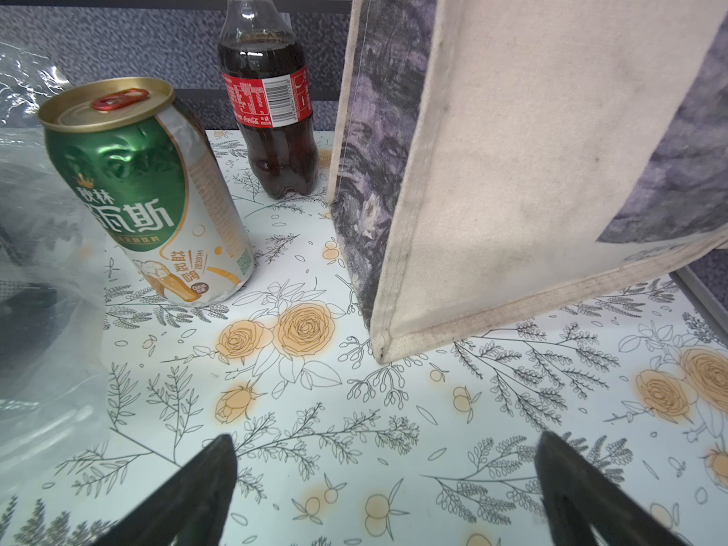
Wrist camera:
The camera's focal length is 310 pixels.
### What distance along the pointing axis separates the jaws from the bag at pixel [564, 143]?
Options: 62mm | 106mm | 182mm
62mm

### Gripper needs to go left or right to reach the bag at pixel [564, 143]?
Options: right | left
right

